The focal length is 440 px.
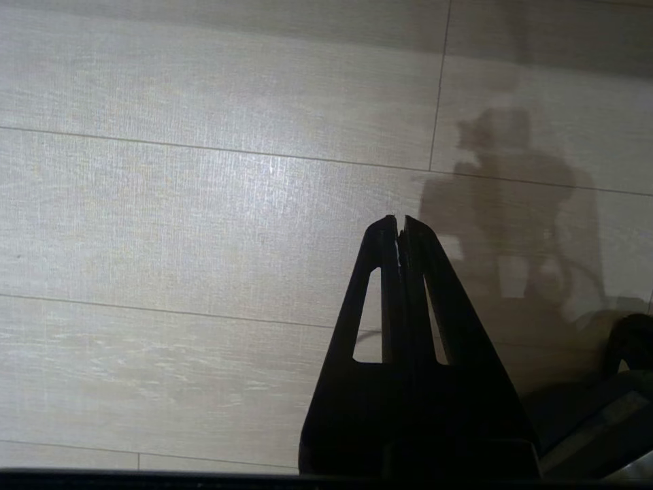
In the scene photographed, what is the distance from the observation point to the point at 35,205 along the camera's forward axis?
53.0 centimetres

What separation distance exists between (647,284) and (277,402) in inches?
18.52

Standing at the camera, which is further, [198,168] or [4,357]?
[4,357]

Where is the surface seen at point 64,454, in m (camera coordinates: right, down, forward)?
(-0.338, 0.272, 0.592)

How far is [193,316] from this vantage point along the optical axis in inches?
21.30

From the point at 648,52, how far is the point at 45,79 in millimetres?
649

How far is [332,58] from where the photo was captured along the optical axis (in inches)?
18.67

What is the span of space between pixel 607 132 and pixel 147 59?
0.506 meters

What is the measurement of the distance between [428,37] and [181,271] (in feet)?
1.245

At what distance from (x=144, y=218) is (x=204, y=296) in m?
0.112

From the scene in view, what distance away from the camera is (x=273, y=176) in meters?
0.502

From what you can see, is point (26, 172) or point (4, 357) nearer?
point (26, 172)

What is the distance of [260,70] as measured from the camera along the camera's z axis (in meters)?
0.481

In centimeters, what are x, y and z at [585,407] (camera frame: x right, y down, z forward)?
(21.8, 13.7, 35.3)

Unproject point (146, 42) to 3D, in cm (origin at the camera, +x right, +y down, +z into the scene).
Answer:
(-19.0, -21.5, 48.5)

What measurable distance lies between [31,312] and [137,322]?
0.424ft

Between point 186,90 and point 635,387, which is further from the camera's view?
point 186,90

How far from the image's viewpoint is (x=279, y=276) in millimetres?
523

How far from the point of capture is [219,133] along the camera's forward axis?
1.630 feet

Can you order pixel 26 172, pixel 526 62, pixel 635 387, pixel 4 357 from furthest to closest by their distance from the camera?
pixel 4 357 > pixel 26 172 > pixel 526 62 > pixel 635 387

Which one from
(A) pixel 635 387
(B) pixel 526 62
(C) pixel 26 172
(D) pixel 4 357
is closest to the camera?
(A) pixel 635 387

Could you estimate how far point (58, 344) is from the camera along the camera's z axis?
563 mm

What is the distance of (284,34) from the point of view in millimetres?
473
